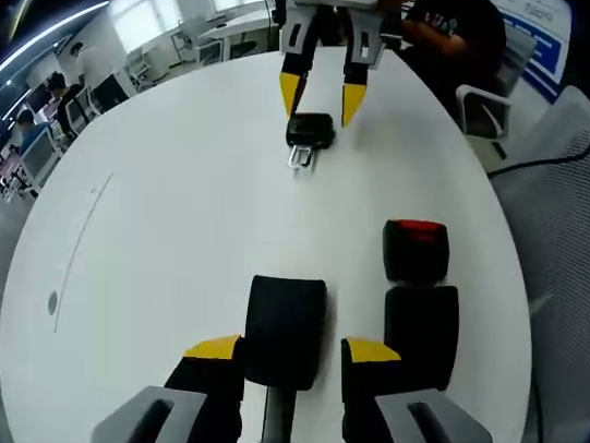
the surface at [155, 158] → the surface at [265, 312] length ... 28.1 cm
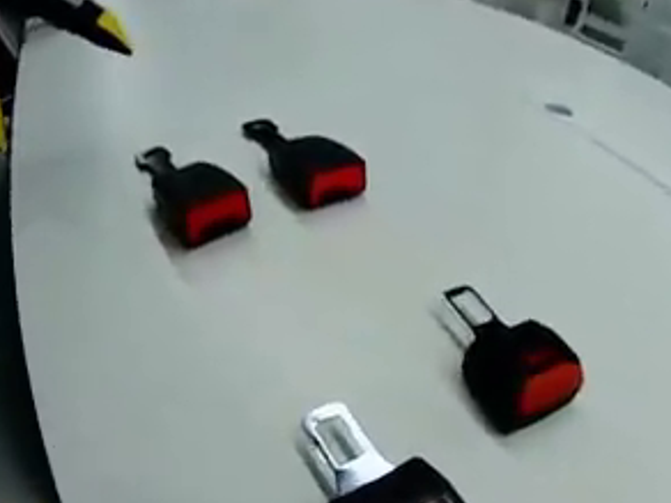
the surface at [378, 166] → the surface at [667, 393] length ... 27.9 cm
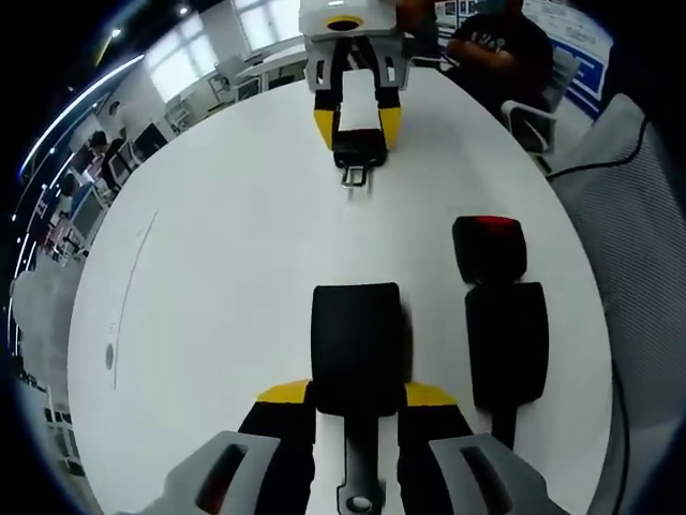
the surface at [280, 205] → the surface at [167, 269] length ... 15.3 cm
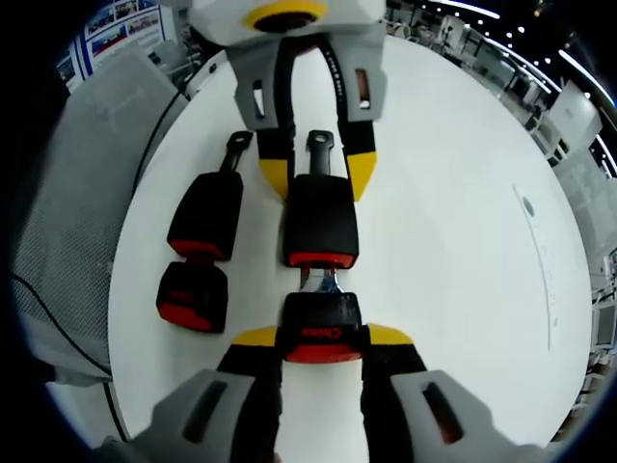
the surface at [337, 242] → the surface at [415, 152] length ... 18.1 cm
